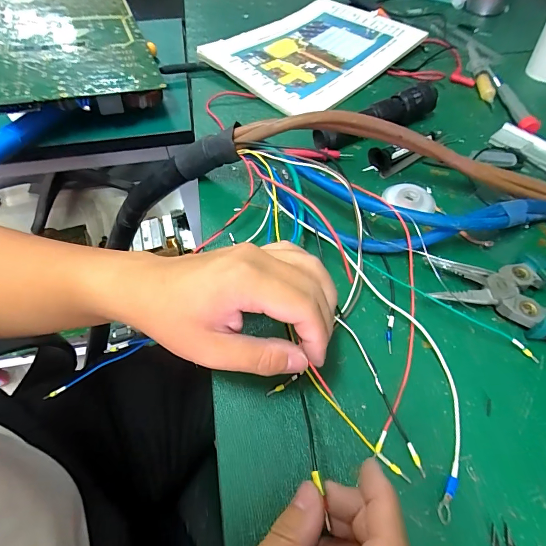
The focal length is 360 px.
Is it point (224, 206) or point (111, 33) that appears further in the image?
point (111, 33)

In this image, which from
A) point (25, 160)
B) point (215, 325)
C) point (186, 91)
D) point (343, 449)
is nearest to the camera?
point (215, 325)

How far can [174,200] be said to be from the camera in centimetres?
54.3

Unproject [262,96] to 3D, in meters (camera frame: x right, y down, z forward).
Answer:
(-0.014, -0.235, 0.479)

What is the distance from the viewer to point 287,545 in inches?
6.70

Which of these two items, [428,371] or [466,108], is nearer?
[428,371]

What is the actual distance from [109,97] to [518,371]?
0.492 m

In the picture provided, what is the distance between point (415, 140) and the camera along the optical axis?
33.8 cm

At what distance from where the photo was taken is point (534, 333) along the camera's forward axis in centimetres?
27.8

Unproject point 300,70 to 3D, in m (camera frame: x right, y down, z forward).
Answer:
(0.039, -0.290, 0.513)

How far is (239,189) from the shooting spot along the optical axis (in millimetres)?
380

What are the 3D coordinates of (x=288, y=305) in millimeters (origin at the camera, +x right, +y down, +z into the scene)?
(9, 18, 198)

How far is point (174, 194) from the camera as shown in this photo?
534mm

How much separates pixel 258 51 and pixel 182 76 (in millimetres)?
118

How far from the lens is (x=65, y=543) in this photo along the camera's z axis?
11.72 inches

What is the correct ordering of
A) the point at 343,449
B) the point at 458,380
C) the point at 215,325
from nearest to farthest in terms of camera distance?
1. the point at 215,325
2. the point at 343,449
3. the point at 458,380

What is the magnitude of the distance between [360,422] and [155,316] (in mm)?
158

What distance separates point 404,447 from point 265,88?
0.450 m

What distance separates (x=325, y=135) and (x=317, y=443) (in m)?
0.316

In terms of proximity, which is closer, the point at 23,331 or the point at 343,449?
the point at 343,449

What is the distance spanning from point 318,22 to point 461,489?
0.671 meters

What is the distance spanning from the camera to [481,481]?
232 millimetres

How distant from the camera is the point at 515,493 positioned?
9.00 inches
